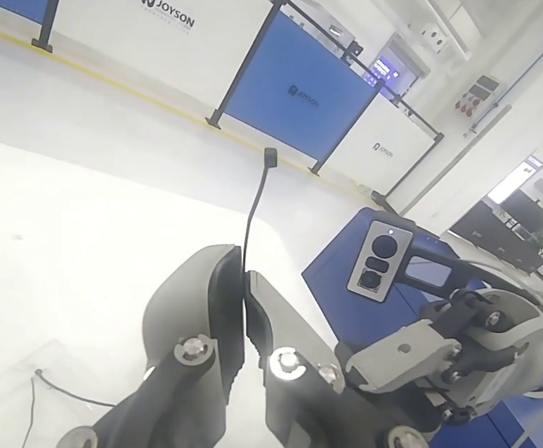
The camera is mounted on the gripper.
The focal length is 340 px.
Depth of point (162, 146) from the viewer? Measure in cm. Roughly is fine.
Around 247cm.
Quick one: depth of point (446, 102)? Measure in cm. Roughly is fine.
Around 468cm.
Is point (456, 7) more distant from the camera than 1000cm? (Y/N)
N.
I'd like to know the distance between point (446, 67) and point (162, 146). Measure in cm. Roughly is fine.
Around 398cm.
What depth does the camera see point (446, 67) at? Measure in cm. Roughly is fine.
Around 466cm.
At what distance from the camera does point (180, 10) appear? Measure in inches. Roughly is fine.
Around 109in.
